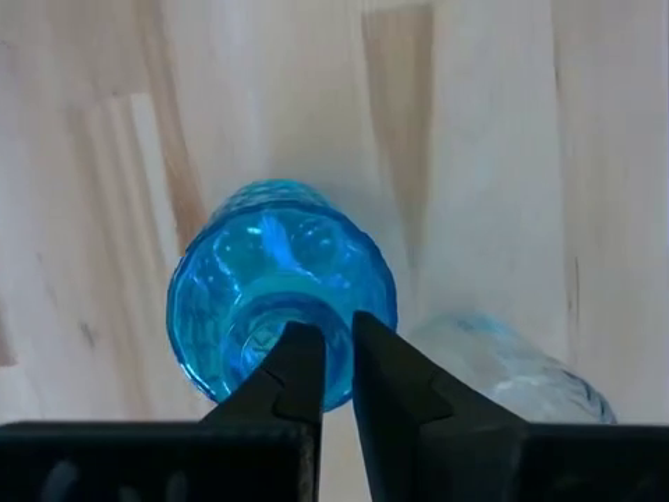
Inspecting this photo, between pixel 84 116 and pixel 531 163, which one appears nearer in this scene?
pixel 84 116

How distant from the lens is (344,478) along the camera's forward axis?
228 millimetres

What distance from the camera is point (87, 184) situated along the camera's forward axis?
0.194 m

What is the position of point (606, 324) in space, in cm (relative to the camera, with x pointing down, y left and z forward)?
(3.6, -13.2, 22.8)

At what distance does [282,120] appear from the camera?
19.8 centimetres

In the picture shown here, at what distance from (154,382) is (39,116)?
5.19 inches

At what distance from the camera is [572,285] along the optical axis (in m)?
0.224

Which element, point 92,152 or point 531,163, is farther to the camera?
point 531,163

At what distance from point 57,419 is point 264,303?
0.171 metres

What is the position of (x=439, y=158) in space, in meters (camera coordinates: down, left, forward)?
(-0.042, -0.047, 0.208)

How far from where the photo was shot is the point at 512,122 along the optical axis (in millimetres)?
209

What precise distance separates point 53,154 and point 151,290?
74 millimetres

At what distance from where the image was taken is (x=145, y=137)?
193mm

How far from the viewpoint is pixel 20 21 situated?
18.1 cm

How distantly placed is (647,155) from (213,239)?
0.206m

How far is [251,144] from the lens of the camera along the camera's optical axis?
0.199m

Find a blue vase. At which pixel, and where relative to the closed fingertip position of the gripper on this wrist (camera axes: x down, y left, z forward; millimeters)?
(279,285), offset (-12, 15, 1)
